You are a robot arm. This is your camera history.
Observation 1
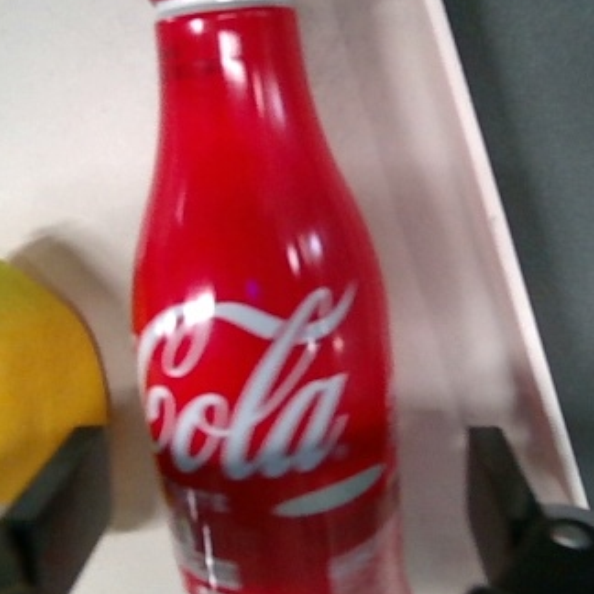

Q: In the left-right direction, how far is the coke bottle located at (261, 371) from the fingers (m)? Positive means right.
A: -0.001
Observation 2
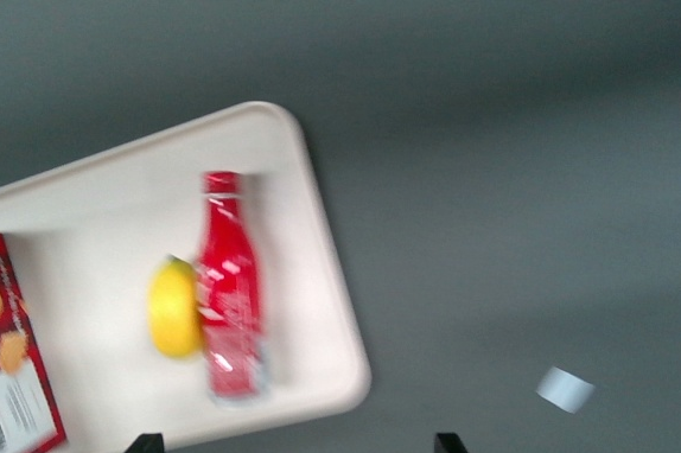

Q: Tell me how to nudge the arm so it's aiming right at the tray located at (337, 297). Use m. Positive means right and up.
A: +0.021, +0.012
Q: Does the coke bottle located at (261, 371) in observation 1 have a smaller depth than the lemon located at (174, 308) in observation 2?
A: yep
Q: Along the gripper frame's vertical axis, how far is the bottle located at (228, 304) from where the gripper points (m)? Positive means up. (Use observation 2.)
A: +0.012
